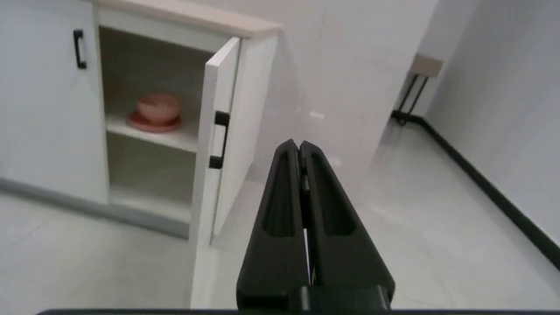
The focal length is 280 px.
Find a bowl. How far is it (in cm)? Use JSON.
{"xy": [158, 105], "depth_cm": 101.7}
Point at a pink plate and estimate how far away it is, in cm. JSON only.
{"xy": [138, 122], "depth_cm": 95.1}
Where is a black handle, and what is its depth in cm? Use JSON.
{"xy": [79, 33], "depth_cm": 77.3}
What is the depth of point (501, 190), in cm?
179.0
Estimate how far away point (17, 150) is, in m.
0.983
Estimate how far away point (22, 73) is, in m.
0.854
